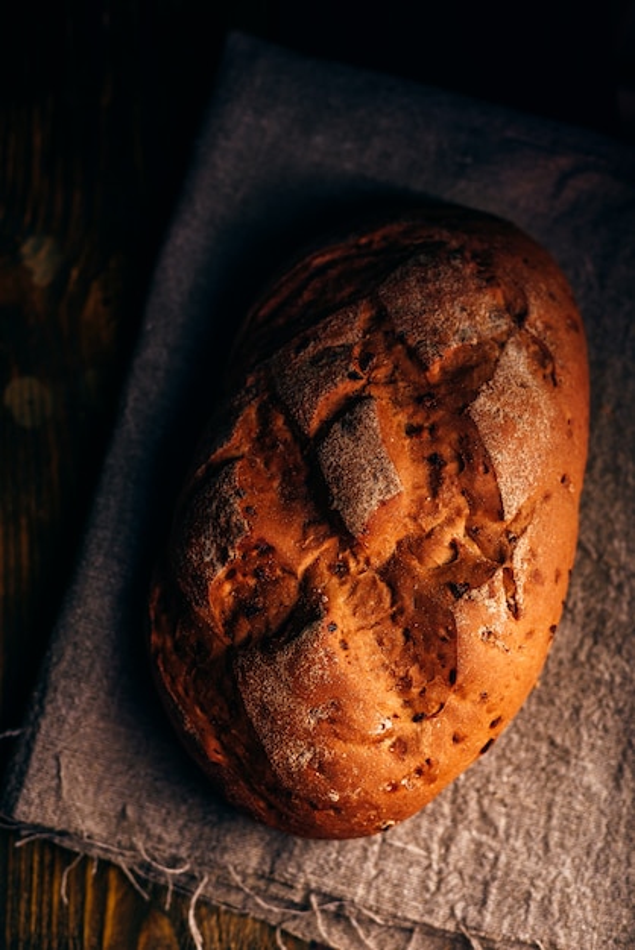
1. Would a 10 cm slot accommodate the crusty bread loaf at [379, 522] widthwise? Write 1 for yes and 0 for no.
0
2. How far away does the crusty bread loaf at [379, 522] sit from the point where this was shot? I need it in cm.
about 53.9 cm
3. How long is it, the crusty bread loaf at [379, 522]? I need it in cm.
about 24.0 cm
